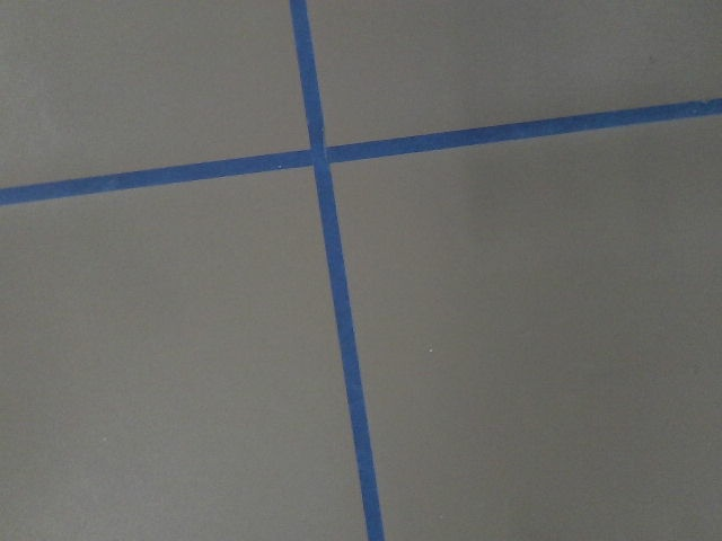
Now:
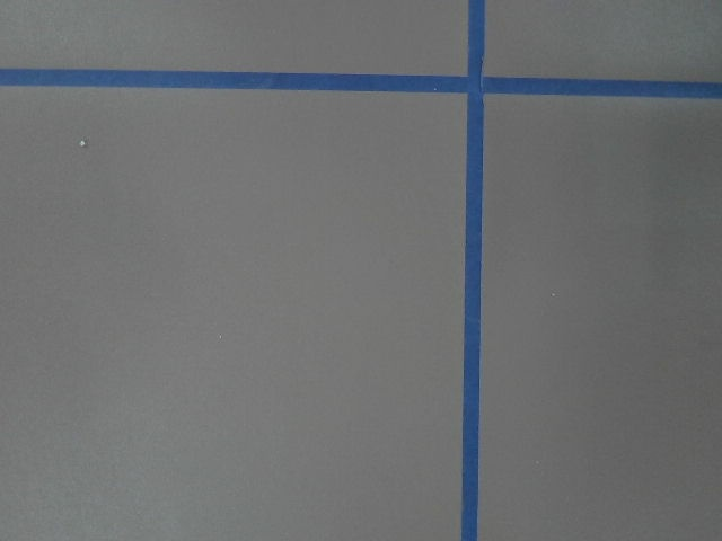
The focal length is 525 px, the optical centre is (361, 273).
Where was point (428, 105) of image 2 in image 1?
[275, 183]
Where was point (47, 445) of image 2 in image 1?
out of view
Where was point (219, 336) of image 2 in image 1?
[102, 441]
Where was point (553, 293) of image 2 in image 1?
[427, 349]
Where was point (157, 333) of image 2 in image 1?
[41, 447]
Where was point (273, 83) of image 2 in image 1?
[118, 184]
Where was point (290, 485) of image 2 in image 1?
out of view
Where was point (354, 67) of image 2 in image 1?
[196, 156]
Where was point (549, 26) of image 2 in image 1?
[384, 87]
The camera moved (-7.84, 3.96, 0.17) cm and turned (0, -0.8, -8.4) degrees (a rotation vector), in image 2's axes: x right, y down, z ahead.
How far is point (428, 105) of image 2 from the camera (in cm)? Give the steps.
Same point in image 1: (275, 183)
Lens distortion: small
Corrected for the turn = (275, 183) rotated by (0, 0.8, 8.4) degrees = (297, 172)
Shift in x = 297 - 428 = -131 px
Pixels from centre = 297 - 361 = -64 px
Depth = (focal length * move right - pixels from centre * move ahead) / shift = (525 * (-7.84) - (-64) * 0.17) / (-131) = (-4116 - (-10.88)) / (-131) = -4105.12 / (-131) = 31.3 cm
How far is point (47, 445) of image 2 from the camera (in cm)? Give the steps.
Same point in image 1: out of view, so can't triangulate
Depth by eye ~ 31.4 cm
